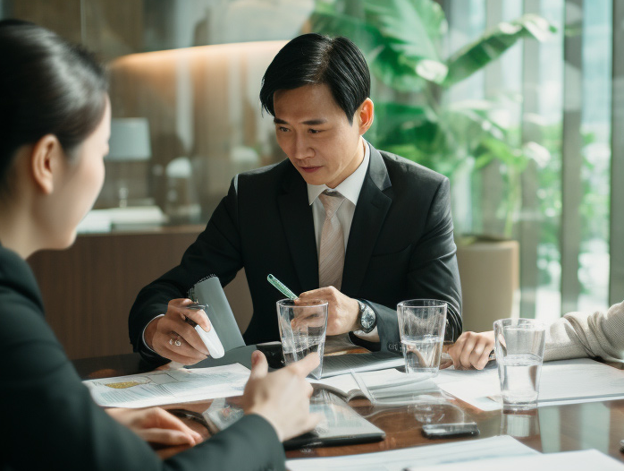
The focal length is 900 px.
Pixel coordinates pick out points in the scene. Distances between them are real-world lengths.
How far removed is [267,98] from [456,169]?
2605 mm

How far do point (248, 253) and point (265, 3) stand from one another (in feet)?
8.88

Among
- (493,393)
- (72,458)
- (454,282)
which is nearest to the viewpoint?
(72,458)

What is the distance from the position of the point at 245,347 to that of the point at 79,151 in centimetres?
104

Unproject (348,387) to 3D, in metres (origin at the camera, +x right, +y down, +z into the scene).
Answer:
(0.07, 0.28, 1.66)

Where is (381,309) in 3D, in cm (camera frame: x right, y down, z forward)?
(16, 17, 205)

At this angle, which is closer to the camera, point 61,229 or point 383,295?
point 61,229

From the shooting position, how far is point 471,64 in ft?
14.8

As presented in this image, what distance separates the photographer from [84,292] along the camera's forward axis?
458cm

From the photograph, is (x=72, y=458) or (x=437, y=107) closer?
(x=72, y=458)

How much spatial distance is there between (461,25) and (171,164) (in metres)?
1.83

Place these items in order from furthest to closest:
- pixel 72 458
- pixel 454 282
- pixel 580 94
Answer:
pixel 580 94 → pixel 454 282 → pixel 72 458

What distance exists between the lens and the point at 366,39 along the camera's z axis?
16.1 feet

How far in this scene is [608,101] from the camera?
14.0 feet

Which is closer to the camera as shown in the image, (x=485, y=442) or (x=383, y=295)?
(x=485, y=442)

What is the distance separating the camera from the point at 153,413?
140 cm

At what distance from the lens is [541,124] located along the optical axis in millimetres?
4648

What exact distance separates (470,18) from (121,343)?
8.62 ft

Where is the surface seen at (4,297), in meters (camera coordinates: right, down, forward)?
(-0.34, 0.07, 1.03)

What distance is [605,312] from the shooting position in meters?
2.08

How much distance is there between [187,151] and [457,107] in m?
1.47

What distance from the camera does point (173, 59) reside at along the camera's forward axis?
484 cm

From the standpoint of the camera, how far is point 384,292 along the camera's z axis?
7.89ft
